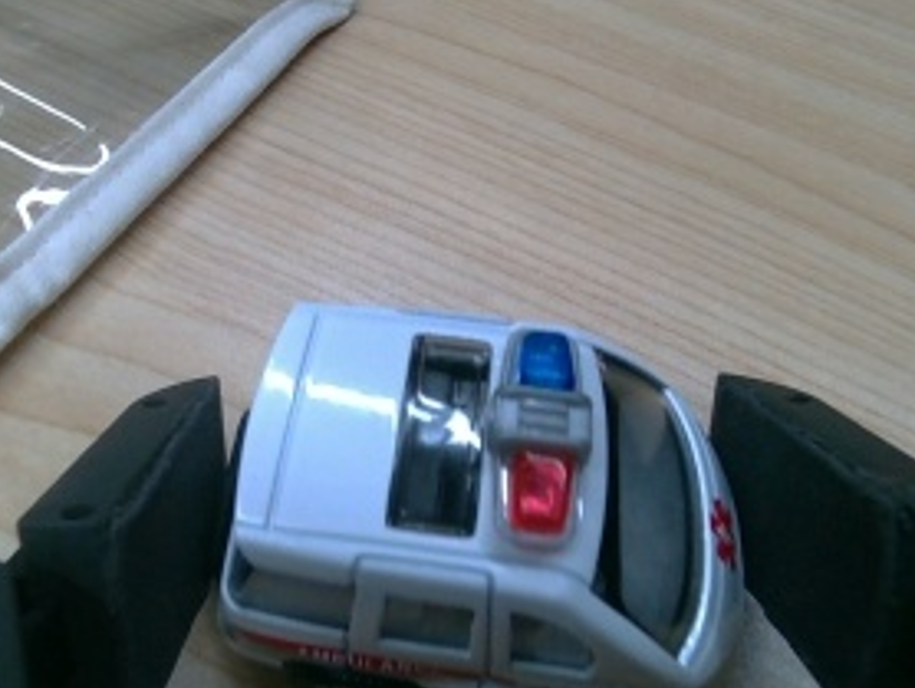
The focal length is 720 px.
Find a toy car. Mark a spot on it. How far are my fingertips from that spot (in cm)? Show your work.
Where the fingertips would meet: pixel (460, 413), depth ≈ 11.2 cm
Toy car: pixel (485, 541), depth ≈ 7.0 cm
Forward = object depth − fingertip depth = 7.0 − 11.2 = -4.2 cm
Right of the fingertips ≈ -0.1 cm
Down from the fingertips ≈ 1.0 cm
Distance = √(forward² + right² + down²) = √((-4.2)² + (-0.1)² + 1.0²) = 4.3 cm
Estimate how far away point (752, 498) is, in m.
0.080
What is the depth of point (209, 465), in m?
0.084
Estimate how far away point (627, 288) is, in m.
0.124
